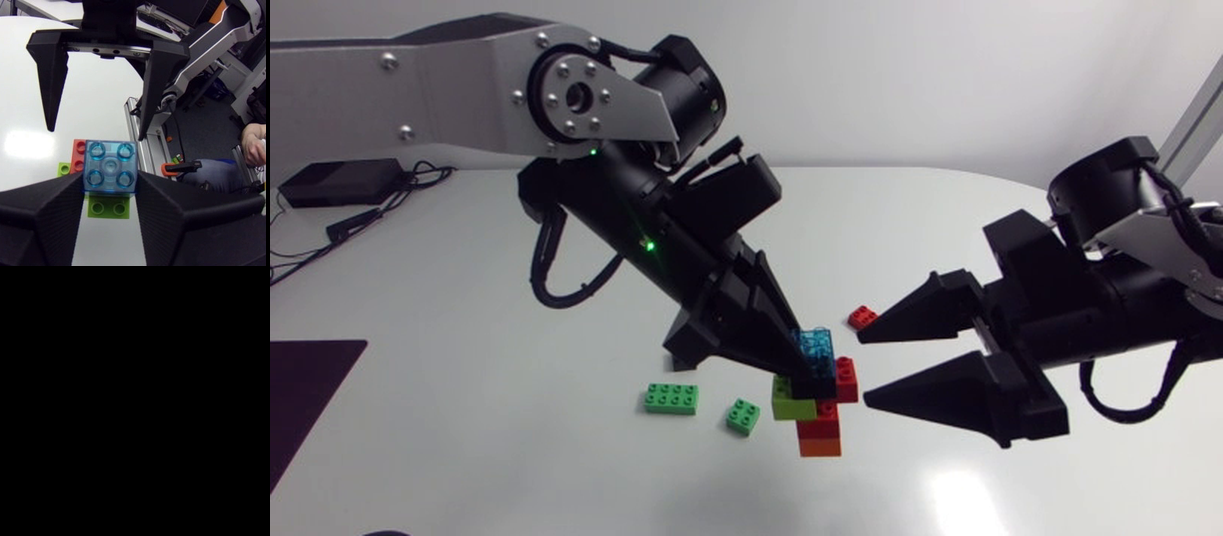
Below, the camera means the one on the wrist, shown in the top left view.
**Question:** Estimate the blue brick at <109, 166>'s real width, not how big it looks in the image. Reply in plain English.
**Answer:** roughly 3.0 centimetres

